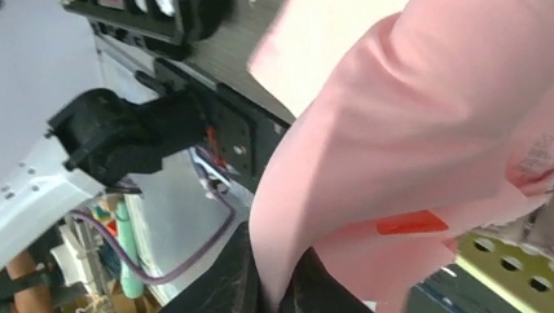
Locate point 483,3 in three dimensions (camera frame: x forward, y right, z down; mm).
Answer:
(121, 45, -33)

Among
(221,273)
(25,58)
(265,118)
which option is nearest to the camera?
(221,273)

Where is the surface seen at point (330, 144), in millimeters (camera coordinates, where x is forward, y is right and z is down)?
(120, 12, -3)

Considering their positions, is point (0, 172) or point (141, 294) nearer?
point (0, 172)

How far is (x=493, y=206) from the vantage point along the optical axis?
15.9 centimetres

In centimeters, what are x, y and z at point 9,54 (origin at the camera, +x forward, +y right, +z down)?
(76.7, -36.4, -13.8)

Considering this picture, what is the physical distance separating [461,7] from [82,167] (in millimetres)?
454

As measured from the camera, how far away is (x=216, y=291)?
3.72 inches

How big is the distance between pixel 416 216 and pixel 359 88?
4.0 centimetres

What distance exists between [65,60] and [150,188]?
23.0cm

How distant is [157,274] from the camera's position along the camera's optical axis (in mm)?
1031

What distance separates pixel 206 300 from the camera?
9.1cm

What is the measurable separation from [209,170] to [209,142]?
0.066 meters

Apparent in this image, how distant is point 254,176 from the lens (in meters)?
0.565

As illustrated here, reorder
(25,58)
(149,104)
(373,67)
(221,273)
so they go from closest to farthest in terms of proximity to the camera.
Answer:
1. (221,273)
2. (373,67)
3. (149,104)
4. (25,58)

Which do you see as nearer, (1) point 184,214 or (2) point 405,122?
(2) point 405,122

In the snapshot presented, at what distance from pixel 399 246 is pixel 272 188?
4.6cm

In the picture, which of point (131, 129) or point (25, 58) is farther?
point (25, 58)

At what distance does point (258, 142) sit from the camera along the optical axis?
53.4 centimetres

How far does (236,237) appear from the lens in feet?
0.415

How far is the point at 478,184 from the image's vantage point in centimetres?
14.5

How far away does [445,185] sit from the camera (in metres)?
0.138

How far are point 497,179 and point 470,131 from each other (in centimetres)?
2.9
